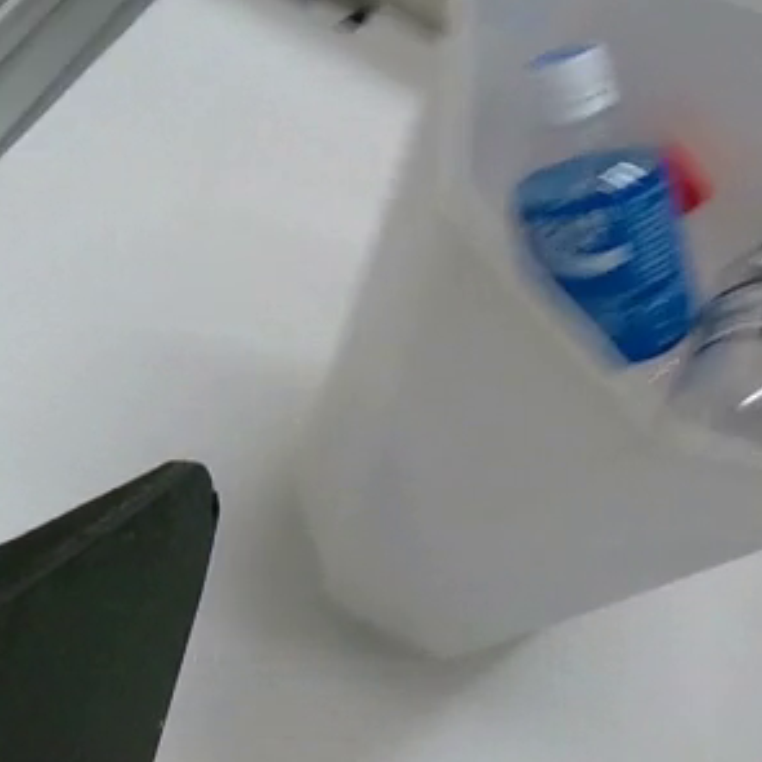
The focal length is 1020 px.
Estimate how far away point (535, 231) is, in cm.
38.6
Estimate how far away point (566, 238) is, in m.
0.375
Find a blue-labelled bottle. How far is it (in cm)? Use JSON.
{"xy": [600, 220], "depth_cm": 36.8}
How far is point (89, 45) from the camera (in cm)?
61.3
